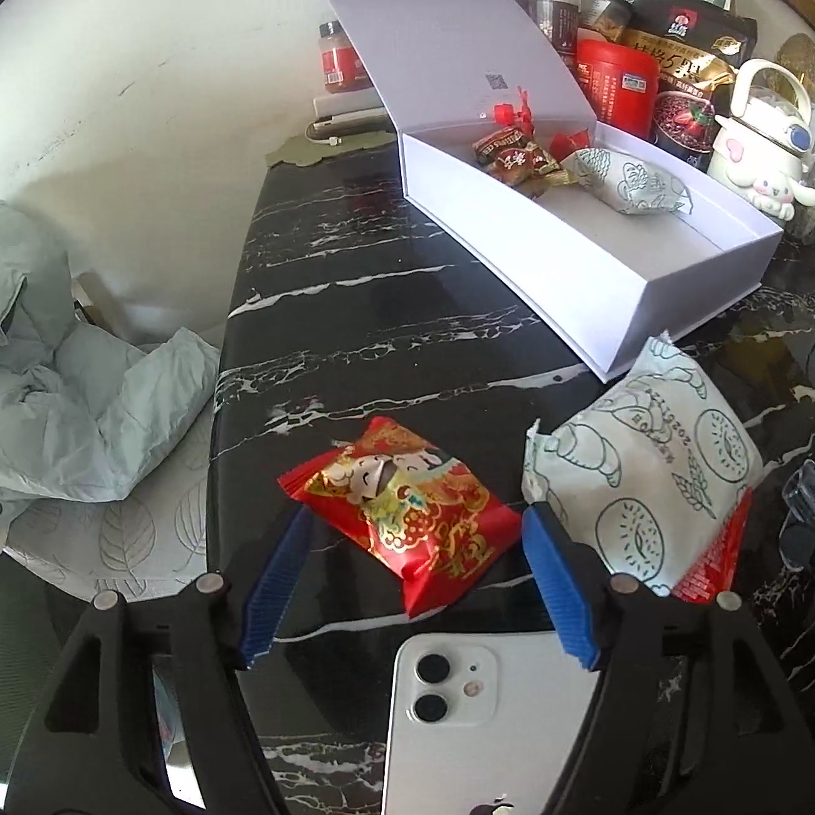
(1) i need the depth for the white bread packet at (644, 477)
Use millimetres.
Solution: 103 millimetres
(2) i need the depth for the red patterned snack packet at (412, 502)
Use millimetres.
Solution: 115 millimetres
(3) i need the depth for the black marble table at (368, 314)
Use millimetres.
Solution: 206 millimetres
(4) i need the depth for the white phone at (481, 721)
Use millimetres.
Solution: 89 millimetres
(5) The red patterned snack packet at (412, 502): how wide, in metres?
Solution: 0.043 metres
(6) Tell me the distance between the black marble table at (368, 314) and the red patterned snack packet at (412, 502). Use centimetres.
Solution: 12.3 centimetres
